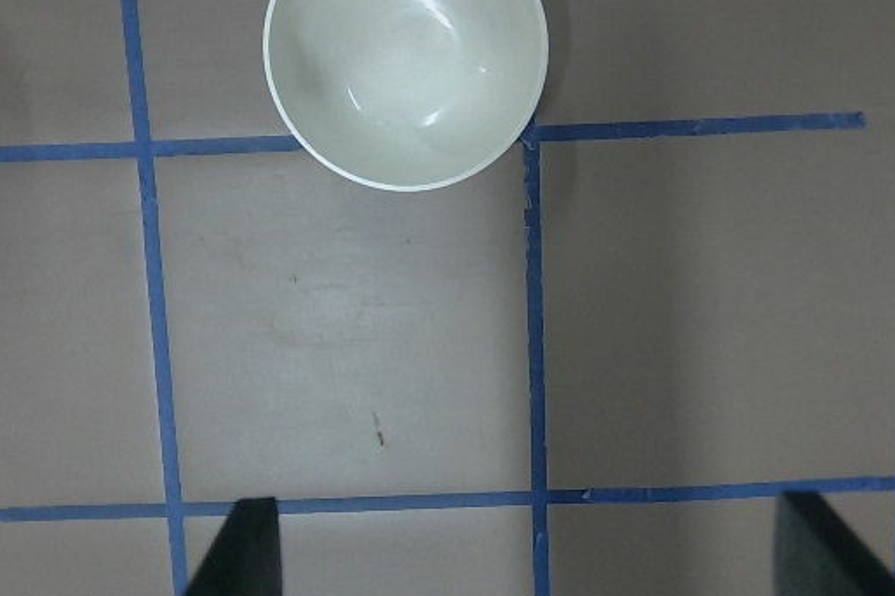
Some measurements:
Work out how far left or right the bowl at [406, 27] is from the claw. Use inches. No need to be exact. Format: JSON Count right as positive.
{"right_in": -2}
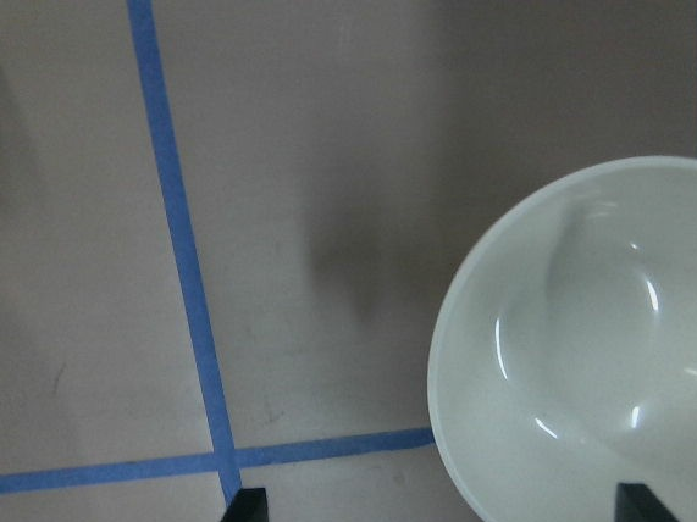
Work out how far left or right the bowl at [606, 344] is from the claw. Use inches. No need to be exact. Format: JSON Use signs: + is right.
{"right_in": 3}
